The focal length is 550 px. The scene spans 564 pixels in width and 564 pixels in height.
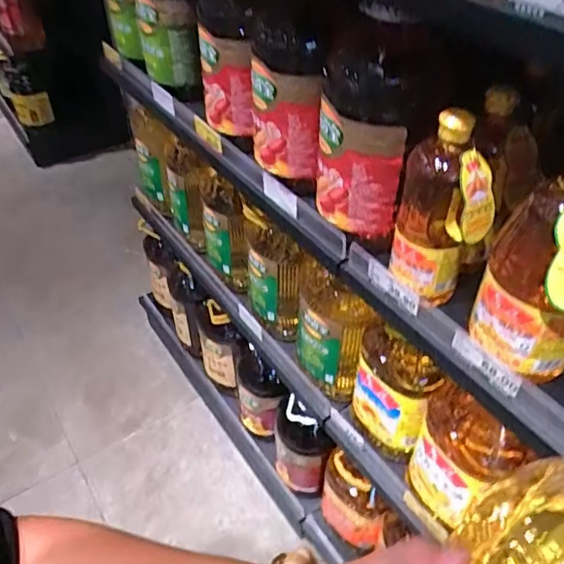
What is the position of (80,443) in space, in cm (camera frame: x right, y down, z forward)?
(-65.2, 52.2, 178.6)

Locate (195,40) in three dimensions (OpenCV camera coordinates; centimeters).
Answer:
(-17.2, -48.3, 110.7)

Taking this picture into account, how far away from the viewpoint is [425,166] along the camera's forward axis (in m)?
0.625

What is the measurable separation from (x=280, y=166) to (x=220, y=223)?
365 millimetres

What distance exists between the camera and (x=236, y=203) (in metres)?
1.171

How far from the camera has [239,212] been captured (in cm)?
116.8

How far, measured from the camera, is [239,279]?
1309 mm

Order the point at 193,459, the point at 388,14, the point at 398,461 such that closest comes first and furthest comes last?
the point at 388,14, the point at 398,461, the point at 193,459

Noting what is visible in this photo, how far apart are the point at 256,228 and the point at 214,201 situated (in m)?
0.162

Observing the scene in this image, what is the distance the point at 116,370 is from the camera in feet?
6.217

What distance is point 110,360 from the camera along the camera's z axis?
1916 mm

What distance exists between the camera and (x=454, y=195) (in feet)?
2.050

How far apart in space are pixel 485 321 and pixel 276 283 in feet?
1.851

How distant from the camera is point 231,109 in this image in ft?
3.215

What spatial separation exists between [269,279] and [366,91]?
50.3 centimetres

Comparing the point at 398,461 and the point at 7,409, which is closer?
the point at 398,461

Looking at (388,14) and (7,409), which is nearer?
(388,14)

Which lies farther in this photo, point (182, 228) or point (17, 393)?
point (17, 393)

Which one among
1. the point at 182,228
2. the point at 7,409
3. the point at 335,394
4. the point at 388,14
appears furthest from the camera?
the point at 7,409

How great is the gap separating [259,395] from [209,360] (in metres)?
0.229

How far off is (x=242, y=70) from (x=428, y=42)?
1.186ft

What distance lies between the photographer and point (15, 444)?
181.4 cm

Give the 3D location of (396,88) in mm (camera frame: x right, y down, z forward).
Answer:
(138, -233, 668)
